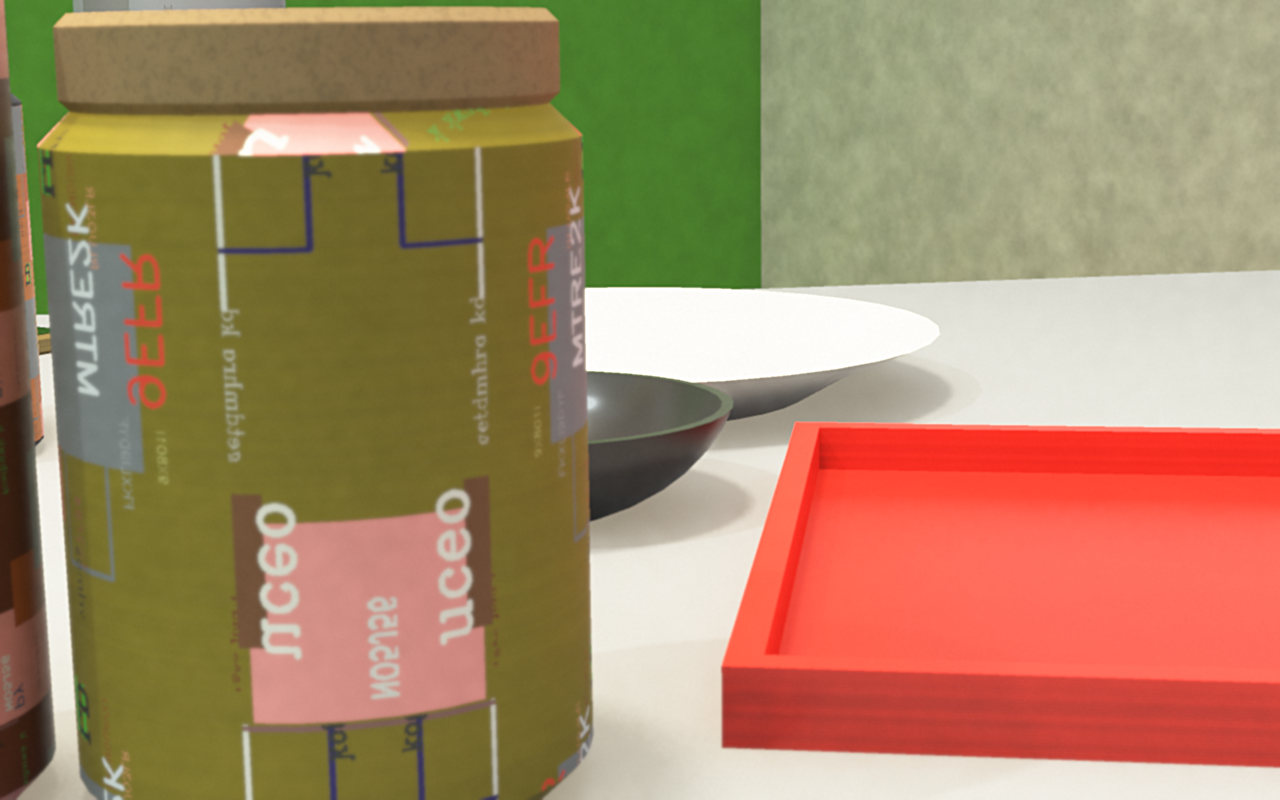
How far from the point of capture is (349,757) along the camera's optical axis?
0.960 ft

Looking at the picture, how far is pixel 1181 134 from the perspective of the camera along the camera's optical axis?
3.038 metres

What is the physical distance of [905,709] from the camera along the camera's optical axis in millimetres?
342

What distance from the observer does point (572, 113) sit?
368.6 centimetres

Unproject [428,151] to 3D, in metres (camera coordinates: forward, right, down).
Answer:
(0.282, -0.030, -0.035)

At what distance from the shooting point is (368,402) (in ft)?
0.933

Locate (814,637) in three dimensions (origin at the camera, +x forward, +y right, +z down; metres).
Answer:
(0.400, 0.035, 0.048)

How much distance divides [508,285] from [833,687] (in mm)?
98

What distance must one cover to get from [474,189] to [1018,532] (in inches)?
9.26

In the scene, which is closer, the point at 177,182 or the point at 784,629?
the point at 177,182

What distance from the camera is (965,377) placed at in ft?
2.353

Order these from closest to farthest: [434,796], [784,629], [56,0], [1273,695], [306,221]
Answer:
[306,221] → [434,796] → [1273,695] → [784,629] → [56,0]

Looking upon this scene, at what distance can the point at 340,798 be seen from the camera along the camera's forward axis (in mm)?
294

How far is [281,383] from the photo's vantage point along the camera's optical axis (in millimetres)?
282

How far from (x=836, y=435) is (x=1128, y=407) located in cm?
14.9

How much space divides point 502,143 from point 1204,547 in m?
0.243

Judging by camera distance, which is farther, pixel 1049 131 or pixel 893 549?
pixel 1049 131
